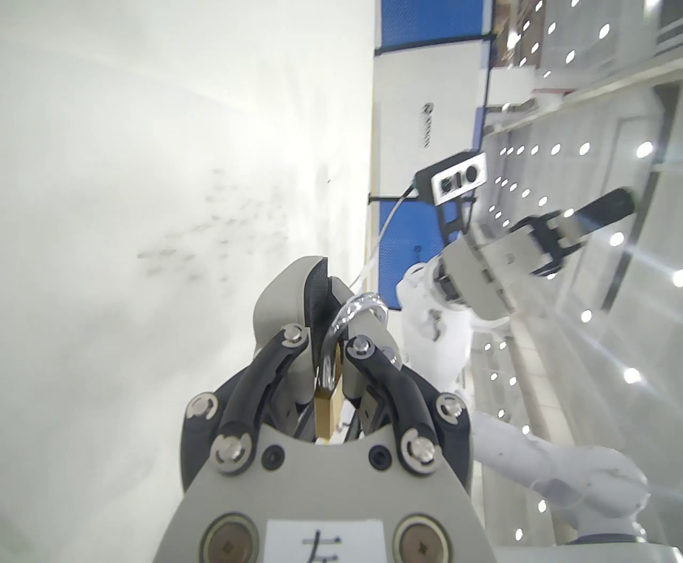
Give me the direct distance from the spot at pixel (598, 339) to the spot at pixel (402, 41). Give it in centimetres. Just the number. 522
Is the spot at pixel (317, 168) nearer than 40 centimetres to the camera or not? Yes.
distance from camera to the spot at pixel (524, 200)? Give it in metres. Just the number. 5.49
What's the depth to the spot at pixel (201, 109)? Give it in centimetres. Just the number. 15
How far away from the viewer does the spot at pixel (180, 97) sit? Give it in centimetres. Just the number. 13
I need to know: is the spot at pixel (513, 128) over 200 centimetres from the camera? Yes.
